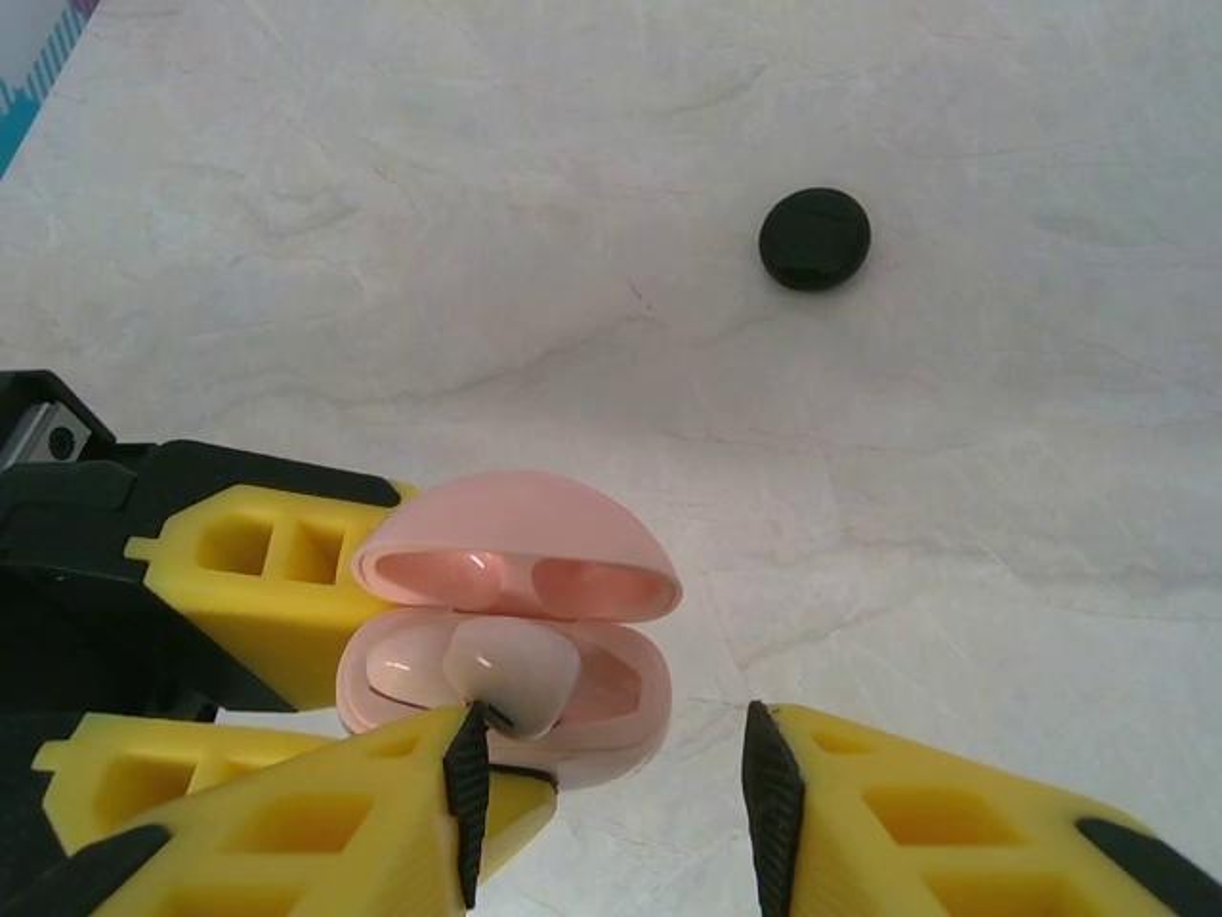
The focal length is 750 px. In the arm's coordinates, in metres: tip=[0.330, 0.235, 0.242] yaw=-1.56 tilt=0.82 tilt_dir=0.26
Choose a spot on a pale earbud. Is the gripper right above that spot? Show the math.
Pale earbud: at (506, 663)
Where the gripper would land: (650, 739)
Offset right in the picture ≈ -0.016 m
Offset up in the picture ≈ 0.010 m
Picture right, in the arm's axes = (cos(yaw), sin(yaw)) = (cos(-1.56), sin(-1.56)) = (0.011, -1.000)
Picture up, in the arm's axes = (-sin(yaw), cos(yaw)) = (1.000, 0.011)
Move = offset right × picture right + offset up × picture up = -0.016 × (0.011, -1.000) + 0.010 × (1.000, 0.011) = (0.010, 0.016) m
Goal = tip + move = (0.330, 0.235) + (0.010, 0.016) = (0.340, 0.251) m
Distance to move = √(0.010² + 0.016²) = 0.019 m
Lined up (within 0.02 m)? 0.019 < 0.02, so yes
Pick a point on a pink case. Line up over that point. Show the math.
Pink case: at (537, 545)
Where the gripper would land: (650, 739)
Offset right in the picture ≈ -0.010 m
Offset up in the picture ≈ 0.025 m
Picture right, in the arm's axes = (cos(yaw), sin(yaw)) = (cos(-1.56), sin(-1.56)) = (0.011, -1.000)
Picture up, in the arm's axes = (-sin(yaw), cos(yaw)) = (1.000, 0.011)
Move = offset right × picture right + offset up × picture up = -0.010 × (0.011, -1.000) + 0.025 × (1.000, 0.011) = (0.025, 0.010) m
Goal = tip + move = (0.330, 0.235) + (0.025, 0.010) = (0.355, 0.245) m
Distance to move = √(0.025² + 0.010²) = 0.027 m
Lined up before the move (within 0.02 m)? 0.027 ≥ 0.02, so no
